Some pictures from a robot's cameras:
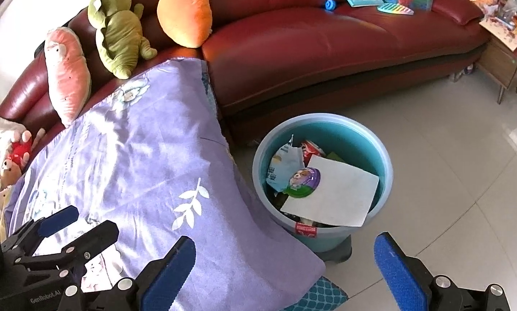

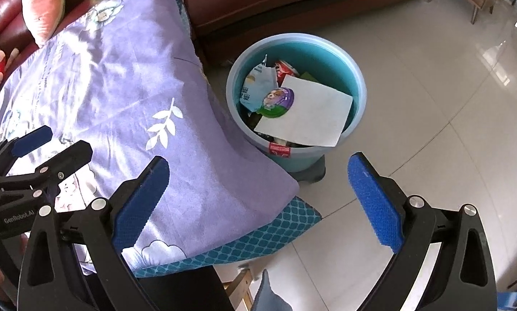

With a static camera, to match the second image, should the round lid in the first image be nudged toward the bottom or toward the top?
Toward the top.
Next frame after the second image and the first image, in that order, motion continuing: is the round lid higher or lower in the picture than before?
Lower.
